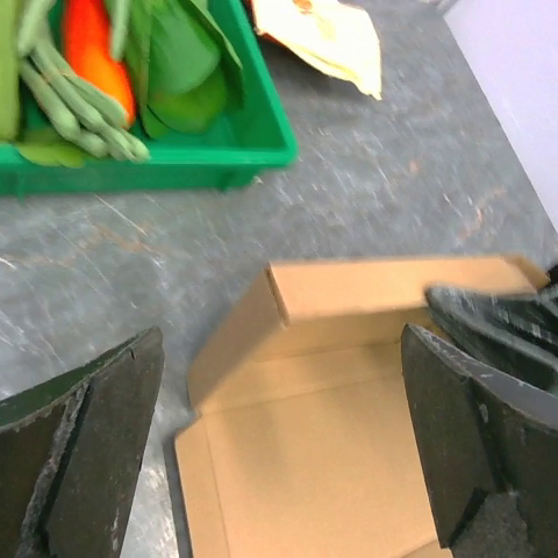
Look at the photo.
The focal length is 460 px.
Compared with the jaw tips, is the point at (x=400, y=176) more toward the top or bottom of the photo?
Top.
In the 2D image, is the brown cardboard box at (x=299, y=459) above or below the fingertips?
Below.
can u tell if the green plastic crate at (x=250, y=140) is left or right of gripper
Left.
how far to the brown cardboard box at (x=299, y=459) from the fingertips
0.21m.
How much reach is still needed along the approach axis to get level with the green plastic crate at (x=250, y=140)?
0.27m.
